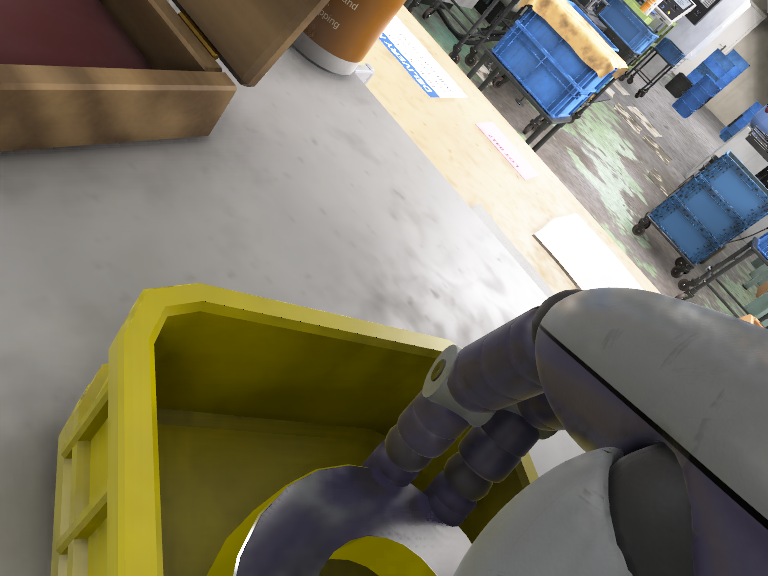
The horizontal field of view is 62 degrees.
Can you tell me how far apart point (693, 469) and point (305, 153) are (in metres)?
0.326

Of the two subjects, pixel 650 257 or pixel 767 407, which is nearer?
pixel 767 407

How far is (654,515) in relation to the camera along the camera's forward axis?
0.073m

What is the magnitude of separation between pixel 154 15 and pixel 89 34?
3.1 centimetres

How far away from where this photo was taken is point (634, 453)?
8.3 centimetres

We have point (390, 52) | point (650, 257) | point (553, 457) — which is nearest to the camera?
point (553, 457)

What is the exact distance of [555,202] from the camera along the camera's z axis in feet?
3.538

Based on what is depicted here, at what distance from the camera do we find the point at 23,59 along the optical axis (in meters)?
0.262

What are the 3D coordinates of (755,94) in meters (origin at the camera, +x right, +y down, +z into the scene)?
(8.104, -4.221, 13.938)

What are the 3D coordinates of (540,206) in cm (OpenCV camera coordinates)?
(25.0, -13.0, 102.0)

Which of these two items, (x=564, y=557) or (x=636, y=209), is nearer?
(x=564, y=557)

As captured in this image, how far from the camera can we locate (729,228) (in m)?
4.117

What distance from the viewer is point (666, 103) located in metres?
10.189

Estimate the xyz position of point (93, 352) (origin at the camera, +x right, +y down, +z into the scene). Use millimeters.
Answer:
(-96, 21, 211)

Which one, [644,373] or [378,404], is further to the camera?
[378,404]

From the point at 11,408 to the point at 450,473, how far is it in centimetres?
13.0

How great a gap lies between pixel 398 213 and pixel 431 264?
0.131 ft

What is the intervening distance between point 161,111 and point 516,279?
0.260 metres

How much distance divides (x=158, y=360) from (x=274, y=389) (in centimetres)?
4.3

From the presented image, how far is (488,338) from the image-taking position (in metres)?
0.158

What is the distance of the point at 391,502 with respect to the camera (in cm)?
18.8

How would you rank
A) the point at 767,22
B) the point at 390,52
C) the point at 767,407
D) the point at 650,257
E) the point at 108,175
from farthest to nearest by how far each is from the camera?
the point at 767,22 > the point at 650,257 > the point at 390,52 > the point at 108,175 > the point at 767,407

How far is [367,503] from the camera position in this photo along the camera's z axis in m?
0.182
